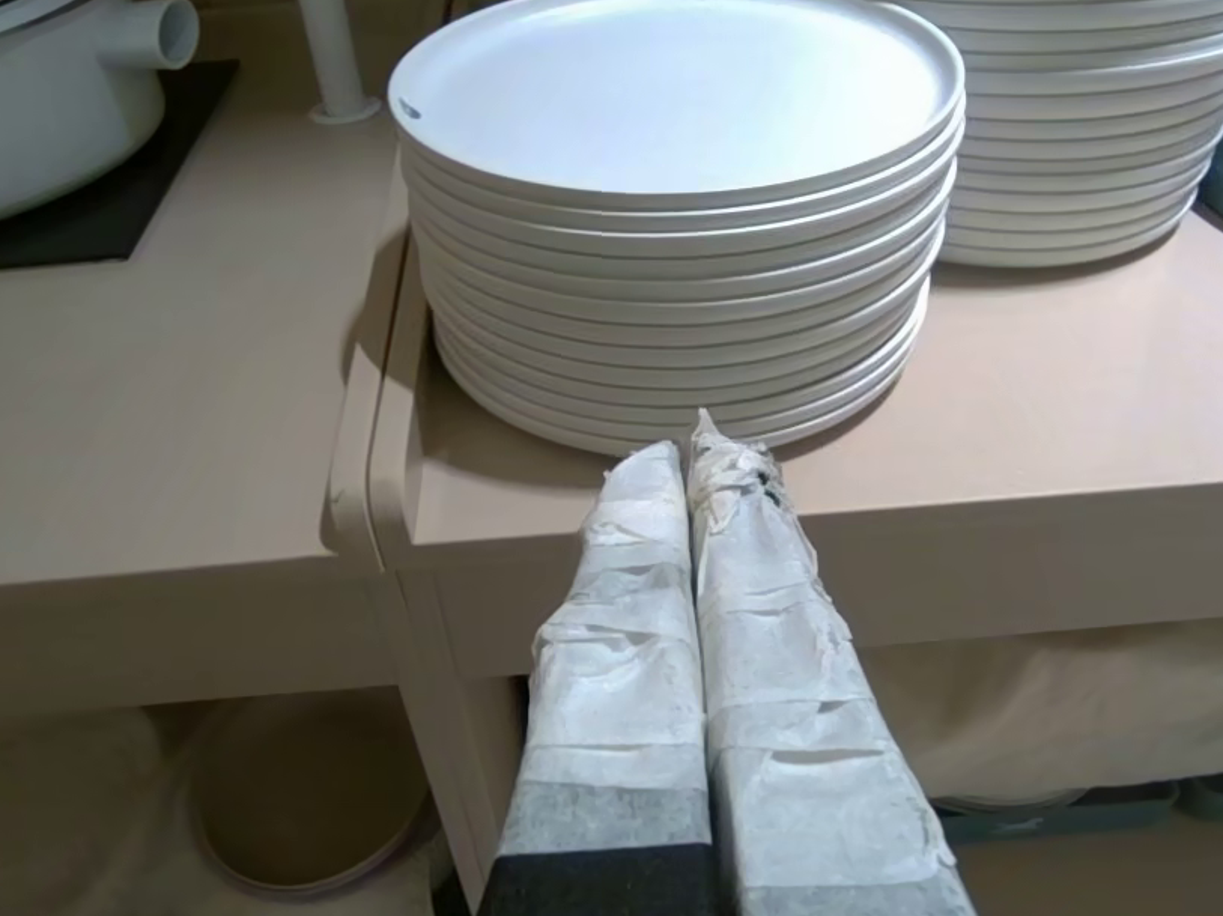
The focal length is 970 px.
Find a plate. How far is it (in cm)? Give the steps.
Pixel: (679, 92)
Endpoints: (392, 110), (961, 74)
Size in pixels = √((961 - 392)² + (110 - 74)²) = 570 px
Actual size ≈ 22.9 cm
Depth = focal length · actual size / size in pixels = 970 · 22.9 / 570 = 39.0 cm
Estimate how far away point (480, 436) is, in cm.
42.5
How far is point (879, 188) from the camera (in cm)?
34.6
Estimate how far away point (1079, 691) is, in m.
0.651
